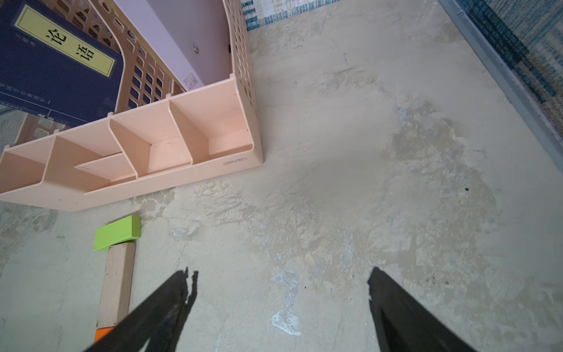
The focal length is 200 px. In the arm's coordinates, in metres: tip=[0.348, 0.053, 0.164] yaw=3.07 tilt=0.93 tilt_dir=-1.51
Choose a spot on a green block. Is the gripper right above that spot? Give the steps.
Green block: at (120, 231)
Where the gripper would land: (301, 283)
Gap right in the image ≈ -0.250 m
Gap up in the image ≈ 0.057 m
Image right, in the arm's axes = (cos(yaw), sin(yaw)) = (cos(3.07), sin(3.07)) = (-0.997, 0.072)
Image up, in the arm's axes = (-sin(yaw), cos(yaw)) = (-0.072, -0.997)
Move = gap right · image right + gap up · image up = -0.250 · (-0.997, 0.072) + 0.057 · (-0.072, -0.997) = (0.245, -0.075) m
New position = tip + move = (0.348, 0.053) + (0.245, -0.075) = (0.593, -0.022) m
Distance to move = √(0.245² + (-0.075)²) = 0.256 m
Lined up (within 0.02 m)? 0.256 ≥ 0.02, so no
